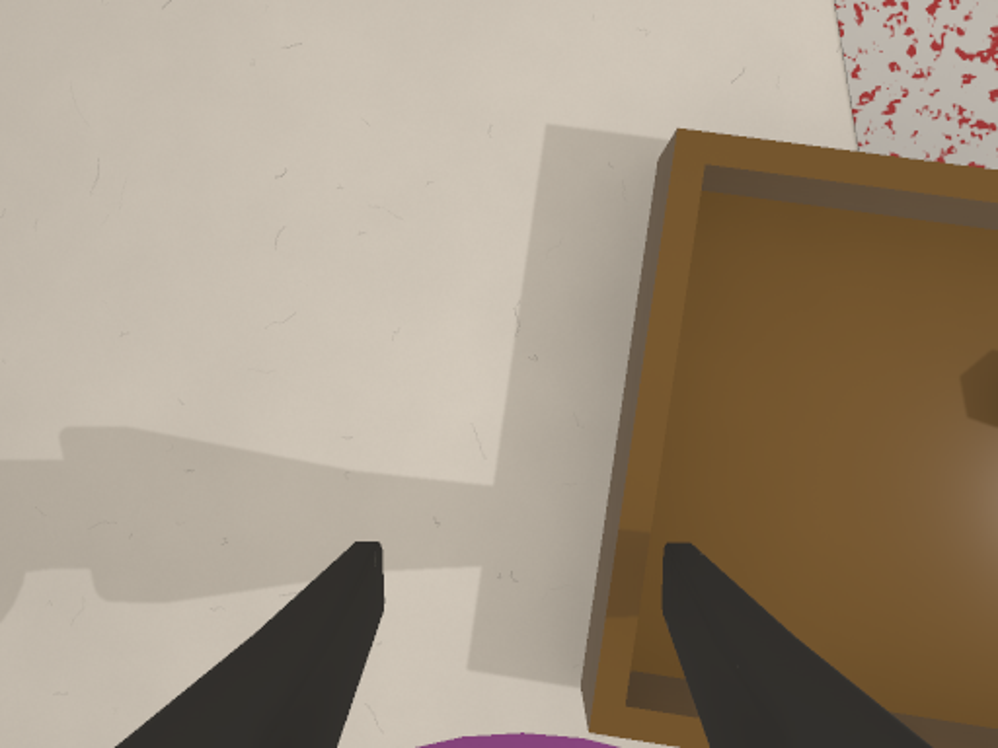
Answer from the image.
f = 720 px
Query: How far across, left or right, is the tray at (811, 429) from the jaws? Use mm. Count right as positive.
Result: 66
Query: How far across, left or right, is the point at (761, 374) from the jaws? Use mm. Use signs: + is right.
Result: 54
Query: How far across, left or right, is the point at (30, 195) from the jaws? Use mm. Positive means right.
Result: -119
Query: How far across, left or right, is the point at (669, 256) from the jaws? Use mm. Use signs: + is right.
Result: 29
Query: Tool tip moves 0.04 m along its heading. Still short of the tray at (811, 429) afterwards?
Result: no
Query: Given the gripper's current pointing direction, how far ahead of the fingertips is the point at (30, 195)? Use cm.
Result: 4.0
